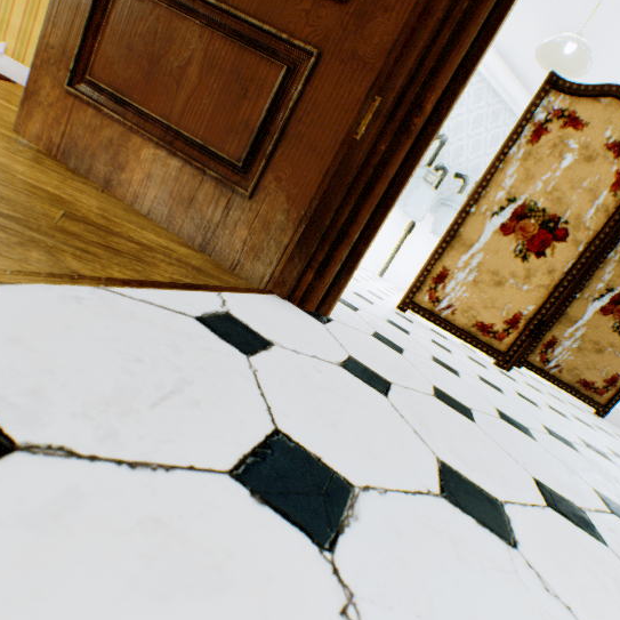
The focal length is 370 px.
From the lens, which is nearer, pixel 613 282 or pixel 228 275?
pixel 228 275

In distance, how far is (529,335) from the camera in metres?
2.88

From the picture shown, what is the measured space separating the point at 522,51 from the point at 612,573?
5716 mm

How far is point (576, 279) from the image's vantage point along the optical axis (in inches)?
111

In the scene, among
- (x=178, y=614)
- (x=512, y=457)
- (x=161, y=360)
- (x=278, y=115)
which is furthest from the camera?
(x=278, y=115)

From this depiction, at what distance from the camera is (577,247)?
108 inches

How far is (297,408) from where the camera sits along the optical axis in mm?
648

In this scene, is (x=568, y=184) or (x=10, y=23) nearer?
(x=568, y=184)

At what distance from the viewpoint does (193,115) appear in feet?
4.12

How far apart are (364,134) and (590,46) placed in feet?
14.9

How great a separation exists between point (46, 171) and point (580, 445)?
2490 millimetres

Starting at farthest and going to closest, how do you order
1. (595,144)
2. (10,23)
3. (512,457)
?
(10,23)
(595,144)
(512,457)

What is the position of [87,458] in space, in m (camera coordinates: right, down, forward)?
(-0.22, 0.14, 0.34)

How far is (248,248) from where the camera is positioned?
126cm

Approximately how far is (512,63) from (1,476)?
21.0 ft

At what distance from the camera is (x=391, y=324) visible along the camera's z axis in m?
2.06

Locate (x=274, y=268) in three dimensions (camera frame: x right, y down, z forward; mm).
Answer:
(-121, -136, 1237)

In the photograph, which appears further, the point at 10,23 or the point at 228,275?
the point at 10,23

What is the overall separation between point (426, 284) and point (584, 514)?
209 centimetres

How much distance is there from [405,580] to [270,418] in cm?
28

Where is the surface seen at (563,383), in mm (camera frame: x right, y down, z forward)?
(2603, 760, 3780)

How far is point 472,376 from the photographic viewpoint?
193cm

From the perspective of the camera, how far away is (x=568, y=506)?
3.02 feet
